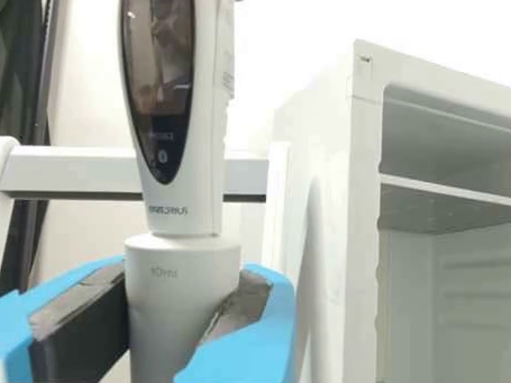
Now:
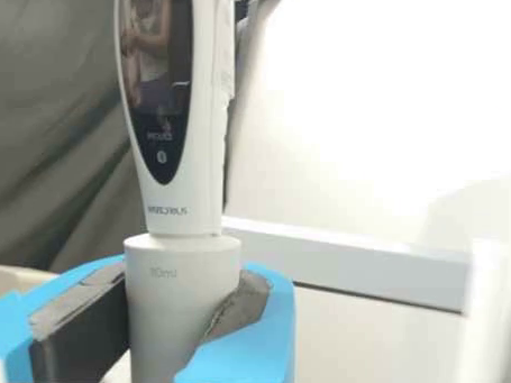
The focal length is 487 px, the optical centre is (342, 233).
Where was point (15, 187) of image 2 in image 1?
out of view
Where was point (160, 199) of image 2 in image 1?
moved
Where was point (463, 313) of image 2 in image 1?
[262, 196]
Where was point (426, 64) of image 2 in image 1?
[243, 35]
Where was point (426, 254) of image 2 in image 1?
[228, 155]
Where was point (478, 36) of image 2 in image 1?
[286, 7]
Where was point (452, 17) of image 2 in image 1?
out of view
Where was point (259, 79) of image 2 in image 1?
[74, 55]
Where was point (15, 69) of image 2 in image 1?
out of view
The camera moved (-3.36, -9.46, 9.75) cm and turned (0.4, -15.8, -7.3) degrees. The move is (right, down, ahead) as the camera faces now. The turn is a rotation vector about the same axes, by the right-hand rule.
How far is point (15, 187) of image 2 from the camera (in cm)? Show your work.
In image 1: out of view, so can't triangulate
Estimated depth ≈ 85.9 cm
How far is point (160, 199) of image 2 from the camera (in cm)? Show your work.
In image 1: it moved, so can't triangulate
Estimated depth ≈ 11.3 cm
